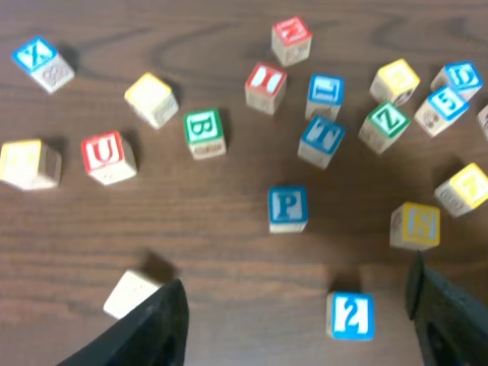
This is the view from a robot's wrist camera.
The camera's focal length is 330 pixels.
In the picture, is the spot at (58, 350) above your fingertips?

no

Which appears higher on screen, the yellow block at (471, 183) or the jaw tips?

the yellow block at (471, 183)

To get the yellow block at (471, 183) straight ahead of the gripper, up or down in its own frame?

down

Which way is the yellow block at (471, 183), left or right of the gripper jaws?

right

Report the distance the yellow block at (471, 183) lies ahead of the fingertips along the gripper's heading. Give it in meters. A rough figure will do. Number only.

0.18

